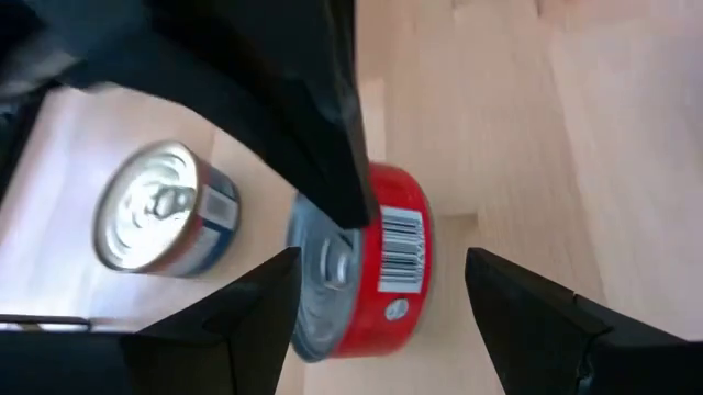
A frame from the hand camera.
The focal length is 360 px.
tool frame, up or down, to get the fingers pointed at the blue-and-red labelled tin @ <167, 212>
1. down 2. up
1

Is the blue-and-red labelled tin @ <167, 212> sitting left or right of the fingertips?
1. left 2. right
1

